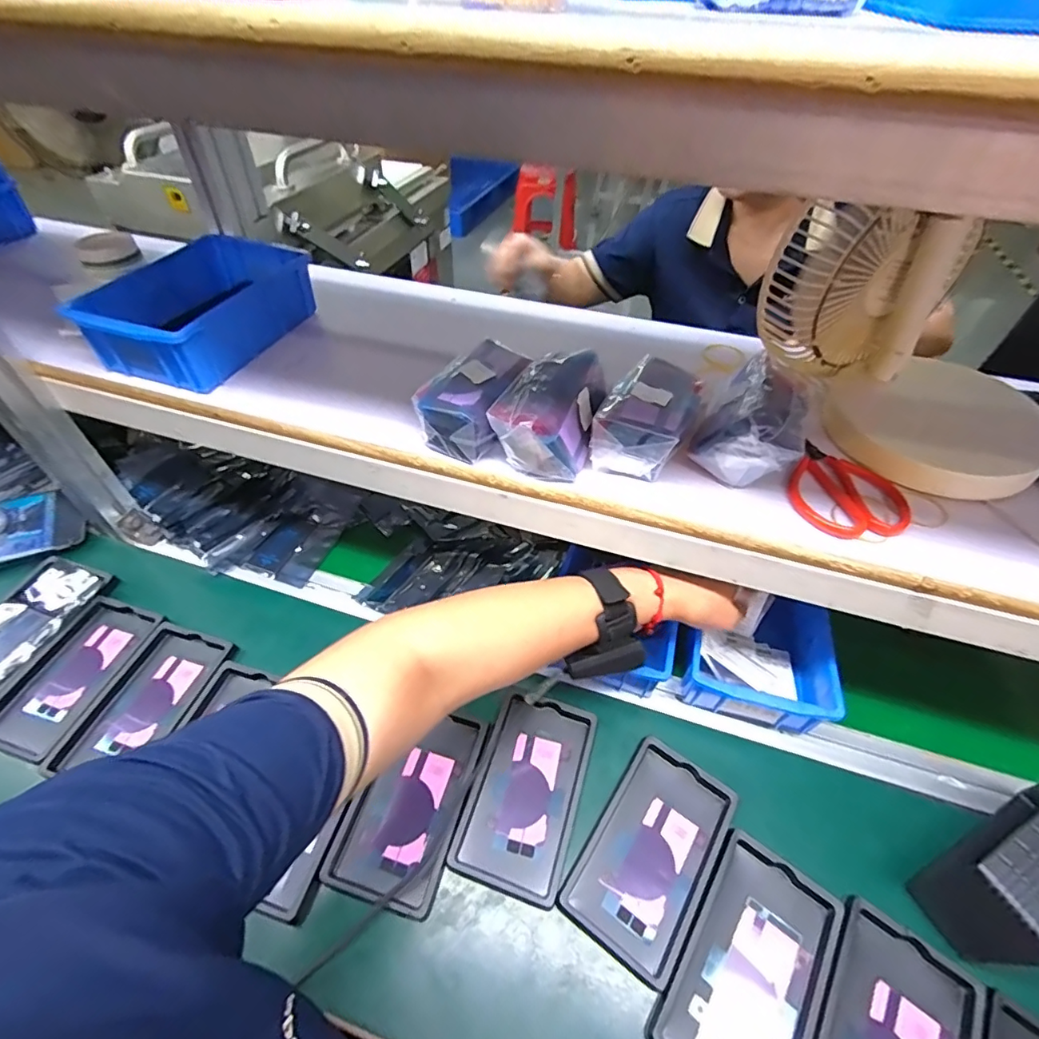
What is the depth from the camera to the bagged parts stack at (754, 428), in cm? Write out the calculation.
Edge pixels: (796, 381), (716, 480)
Physical size parallel to the image plane ~ 10.0 cm
Size in the image = sqrt((796 - 716)**2 + (480 - 381)**2) = 127 px
Focal length ~ 520 px
Depth = focal length * physical size / size in the image = 520 * 10.0 / 127 = 40.9 cm
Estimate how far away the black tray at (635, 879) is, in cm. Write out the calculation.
Edge pixels: (700, 770), (604, 948)
Physical size parallel to the image plane ~ 17.2 cm
Size in the image = sqrt((700 - 604)**2 + (948 - 770)**2) = 202 px
Depth = focal length * physical size / size in the image = 520 * 17.2 / 202 = 44.3 cm
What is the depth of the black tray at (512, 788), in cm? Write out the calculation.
Edge pixels: (559, 703), (497, 891)
Physical size parallel to the image plane ~ 17.9 cm
Size in the image = sqrt((559 - 497)**2 + (891 - 703)**2) = 198 px
Depth = focal length * physical size / size in the image = 520 * 17.9 / 198 = 47.0 cm
